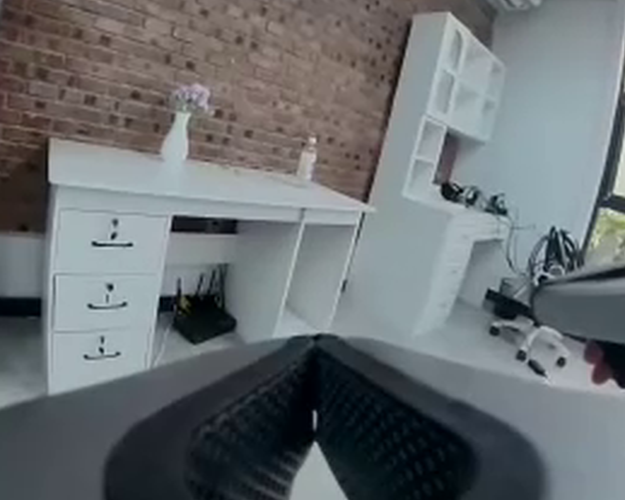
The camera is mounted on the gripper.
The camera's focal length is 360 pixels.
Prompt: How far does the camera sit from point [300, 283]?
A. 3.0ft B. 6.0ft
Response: B.

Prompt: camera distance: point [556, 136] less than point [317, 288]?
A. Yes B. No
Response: B.

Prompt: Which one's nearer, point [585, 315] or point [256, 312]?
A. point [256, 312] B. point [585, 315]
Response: B.

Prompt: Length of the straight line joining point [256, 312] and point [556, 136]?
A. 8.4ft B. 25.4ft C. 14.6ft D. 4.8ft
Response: A.

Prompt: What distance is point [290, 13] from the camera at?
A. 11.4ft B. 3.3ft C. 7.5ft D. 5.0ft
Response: D.

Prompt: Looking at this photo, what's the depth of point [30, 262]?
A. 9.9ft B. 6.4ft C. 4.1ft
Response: C.

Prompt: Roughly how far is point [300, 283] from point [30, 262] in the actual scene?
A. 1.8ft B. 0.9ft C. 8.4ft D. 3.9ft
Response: D.

